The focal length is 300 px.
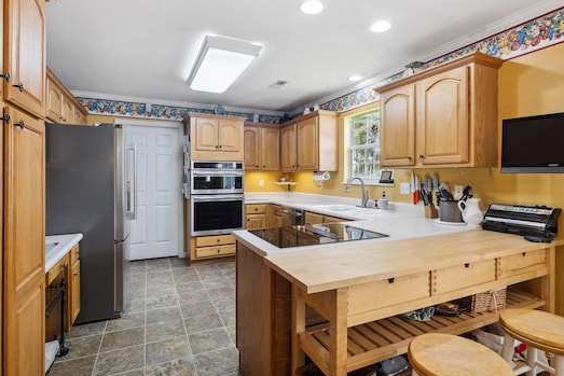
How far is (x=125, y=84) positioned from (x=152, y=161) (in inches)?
51.1

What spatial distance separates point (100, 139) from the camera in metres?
2.59

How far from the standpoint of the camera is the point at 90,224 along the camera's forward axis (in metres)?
2.62

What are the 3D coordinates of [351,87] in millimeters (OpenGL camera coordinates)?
(899, 1304, -3832)

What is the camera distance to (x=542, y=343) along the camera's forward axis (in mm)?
1240

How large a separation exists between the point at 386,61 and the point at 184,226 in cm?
377

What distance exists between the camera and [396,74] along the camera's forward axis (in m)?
3.11

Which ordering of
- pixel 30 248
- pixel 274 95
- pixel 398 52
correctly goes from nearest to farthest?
pixel 30 248, pixel 398 52, pixel 274 95

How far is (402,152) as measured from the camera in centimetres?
264

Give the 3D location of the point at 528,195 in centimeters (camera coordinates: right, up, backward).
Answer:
(173, -5, -207)

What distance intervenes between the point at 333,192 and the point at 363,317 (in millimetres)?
3151

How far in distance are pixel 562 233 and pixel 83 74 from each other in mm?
4608

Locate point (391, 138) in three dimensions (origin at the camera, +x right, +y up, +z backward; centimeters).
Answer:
(102, 46, -275)

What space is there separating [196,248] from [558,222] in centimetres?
390

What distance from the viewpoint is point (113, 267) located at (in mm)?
2724

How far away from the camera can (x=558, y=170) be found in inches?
69.3

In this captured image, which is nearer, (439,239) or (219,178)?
(439,239)

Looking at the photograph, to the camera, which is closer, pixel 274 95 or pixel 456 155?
pixel 456 155

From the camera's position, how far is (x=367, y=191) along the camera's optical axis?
367 centimetres

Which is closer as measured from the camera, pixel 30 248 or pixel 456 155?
pixel 30 248

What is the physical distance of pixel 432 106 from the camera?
2.34 m

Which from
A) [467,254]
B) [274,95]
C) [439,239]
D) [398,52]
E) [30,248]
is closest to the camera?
[30,248]

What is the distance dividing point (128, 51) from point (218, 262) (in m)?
3.03
